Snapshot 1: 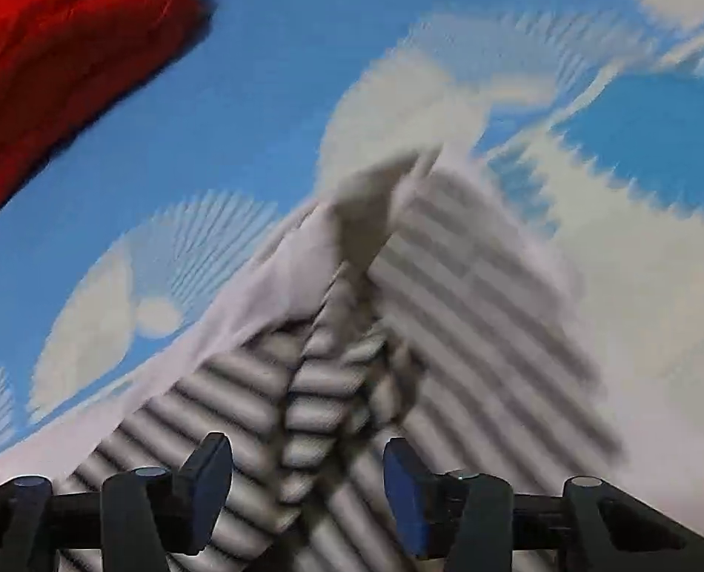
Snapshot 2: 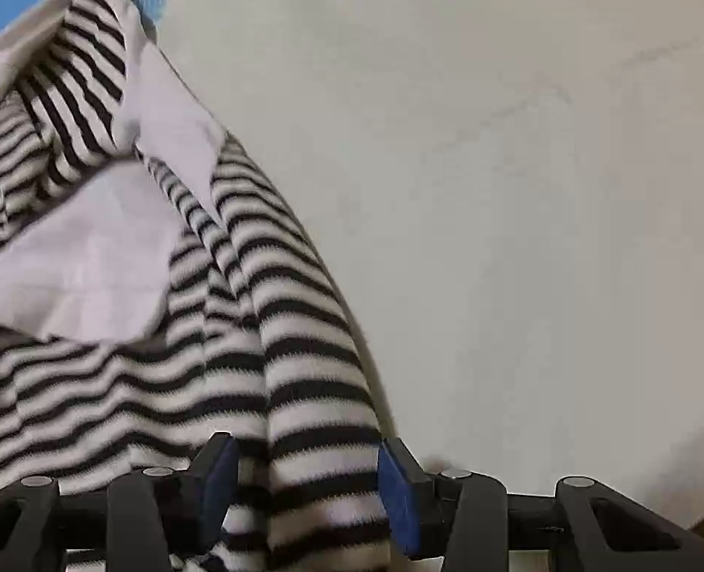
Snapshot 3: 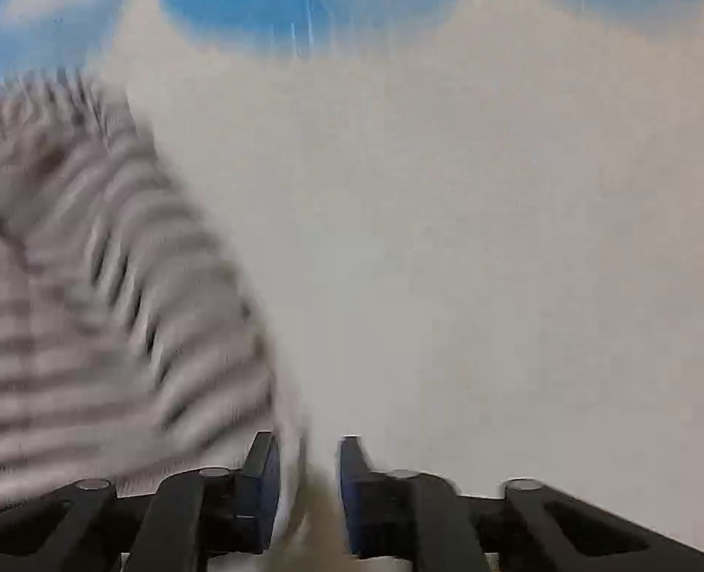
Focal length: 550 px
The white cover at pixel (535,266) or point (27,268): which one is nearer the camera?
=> point (27,268)
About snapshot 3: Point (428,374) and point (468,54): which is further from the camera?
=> point (468,54)
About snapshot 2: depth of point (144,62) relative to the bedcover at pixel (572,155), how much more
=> 9.6 cm
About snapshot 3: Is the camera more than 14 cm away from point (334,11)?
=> yes
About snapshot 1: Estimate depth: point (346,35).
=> 48.2 cm
